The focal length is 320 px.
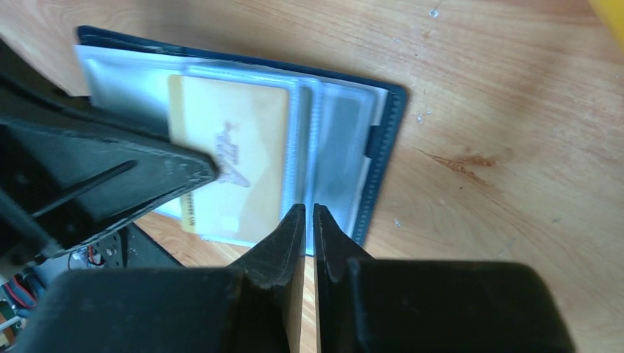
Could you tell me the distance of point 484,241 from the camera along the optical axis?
135 millimetres

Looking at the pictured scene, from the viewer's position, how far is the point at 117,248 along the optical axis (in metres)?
0.340

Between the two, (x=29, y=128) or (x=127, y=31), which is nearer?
(x=29, y=128)

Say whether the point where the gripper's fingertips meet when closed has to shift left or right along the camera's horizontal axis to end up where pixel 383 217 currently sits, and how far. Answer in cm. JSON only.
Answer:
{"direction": "right", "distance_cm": 4.3}

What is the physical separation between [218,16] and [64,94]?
0.284 ft

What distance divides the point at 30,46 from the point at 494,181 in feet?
1.398

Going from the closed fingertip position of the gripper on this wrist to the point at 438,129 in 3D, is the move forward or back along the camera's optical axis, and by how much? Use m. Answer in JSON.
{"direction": "back", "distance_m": 0.019}

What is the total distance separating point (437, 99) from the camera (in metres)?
0.127

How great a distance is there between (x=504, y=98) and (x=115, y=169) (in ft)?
0.542

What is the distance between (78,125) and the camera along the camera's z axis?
135mm

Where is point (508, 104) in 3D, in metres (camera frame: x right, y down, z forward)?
(0.073, -0.026, 0.114)

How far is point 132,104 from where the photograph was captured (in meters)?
0.150

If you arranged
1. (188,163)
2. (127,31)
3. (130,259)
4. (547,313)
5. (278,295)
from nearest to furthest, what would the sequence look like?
(547,313) < (278,295) < (188,163) < (127,31) < (130,259)

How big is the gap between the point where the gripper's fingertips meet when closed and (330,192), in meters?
0.021

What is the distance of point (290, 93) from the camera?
132mm

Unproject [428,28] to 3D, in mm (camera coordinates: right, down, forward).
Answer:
(46, -56, 120)

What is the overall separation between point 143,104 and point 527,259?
7.21 inches

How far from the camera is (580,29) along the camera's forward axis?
0.097 metres

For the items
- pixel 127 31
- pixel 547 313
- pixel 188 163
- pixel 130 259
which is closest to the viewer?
pixel 547 313

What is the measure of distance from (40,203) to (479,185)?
0.191m

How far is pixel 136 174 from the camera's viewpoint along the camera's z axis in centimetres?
14.8

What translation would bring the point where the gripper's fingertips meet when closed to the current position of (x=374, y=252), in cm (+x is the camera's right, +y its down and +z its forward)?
(4.1, 2.4, 2.0)

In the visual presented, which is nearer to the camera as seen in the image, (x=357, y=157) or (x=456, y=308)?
(x=456, y=308)

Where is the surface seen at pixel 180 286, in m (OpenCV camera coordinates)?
(-0.013, 0.012, 0.033)

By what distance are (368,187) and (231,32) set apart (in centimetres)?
11.2

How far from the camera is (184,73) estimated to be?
13.4 centimetres

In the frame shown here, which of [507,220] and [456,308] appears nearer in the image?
[456,308]
